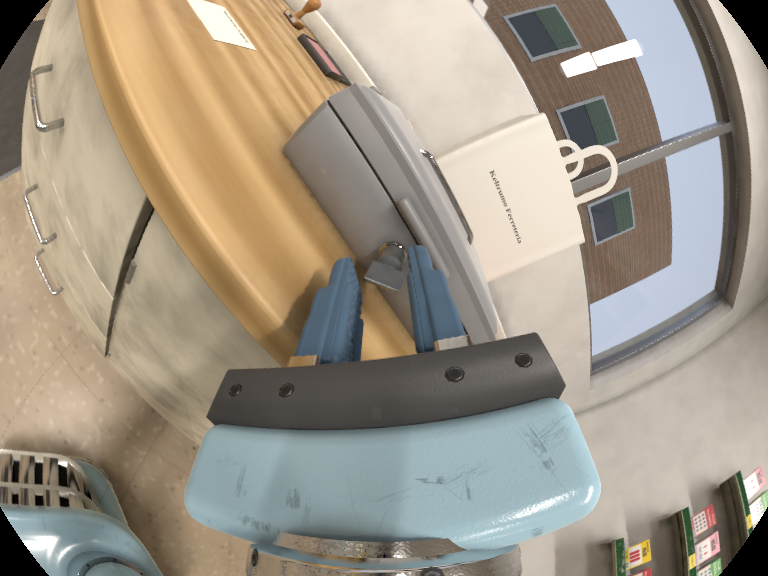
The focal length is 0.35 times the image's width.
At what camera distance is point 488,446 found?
0.137ft

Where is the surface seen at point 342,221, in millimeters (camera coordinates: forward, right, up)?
(198, -32, 51)

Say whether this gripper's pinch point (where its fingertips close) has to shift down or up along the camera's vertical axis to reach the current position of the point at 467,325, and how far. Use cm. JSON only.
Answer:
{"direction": "down", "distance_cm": 4.2}

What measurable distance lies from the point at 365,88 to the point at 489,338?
229mm

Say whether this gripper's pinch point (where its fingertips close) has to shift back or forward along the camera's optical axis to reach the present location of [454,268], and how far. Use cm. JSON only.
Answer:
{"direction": "forward", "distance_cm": 4.7}

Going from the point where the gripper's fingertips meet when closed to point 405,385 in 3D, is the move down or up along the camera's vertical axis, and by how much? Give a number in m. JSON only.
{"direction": "down", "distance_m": 0.032}

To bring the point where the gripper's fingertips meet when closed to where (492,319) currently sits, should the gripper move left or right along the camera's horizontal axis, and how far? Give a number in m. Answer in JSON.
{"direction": "right", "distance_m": 0.098}

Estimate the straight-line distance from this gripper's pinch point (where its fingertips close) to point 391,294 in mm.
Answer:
76

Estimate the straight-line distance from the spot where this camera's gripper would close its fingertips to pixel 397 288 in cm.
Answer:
1.8

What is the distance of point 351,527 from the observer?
33mm

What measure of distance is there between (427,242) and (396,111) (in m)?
0.14

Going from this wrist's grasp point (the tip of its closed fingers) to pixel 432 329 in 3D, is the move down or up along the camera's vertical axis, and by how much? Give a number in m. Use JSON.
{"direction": "down", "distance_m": 0.022}

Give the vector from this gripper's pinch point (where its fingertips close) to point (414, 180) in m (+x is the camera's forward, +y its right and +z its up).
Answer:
(0.016, 0.021, 0.064)

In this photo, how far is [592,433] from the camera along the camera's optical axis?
92.9cm

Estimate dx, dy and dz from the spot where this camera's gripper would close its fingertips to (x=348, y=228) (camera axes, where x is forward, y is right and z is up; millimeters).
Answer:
(47, -27, 37)

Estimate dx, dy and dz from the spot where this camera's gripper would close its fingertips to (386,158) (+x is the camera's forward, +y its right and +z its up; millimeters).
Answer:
(10, 2, 78)

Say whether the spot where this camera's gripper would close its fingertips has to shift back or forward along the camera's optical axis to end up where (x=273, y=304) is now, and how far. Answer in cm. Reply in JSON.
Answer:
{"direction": "back", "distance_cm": 2.7}

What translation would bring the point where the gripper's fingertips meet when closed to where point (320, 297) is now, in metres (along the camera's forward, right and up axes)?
(-0.037, -0.028, -0.013)

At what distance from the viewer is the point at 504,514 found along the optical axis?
0.099ft

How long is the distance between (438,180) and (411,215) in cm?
10.2
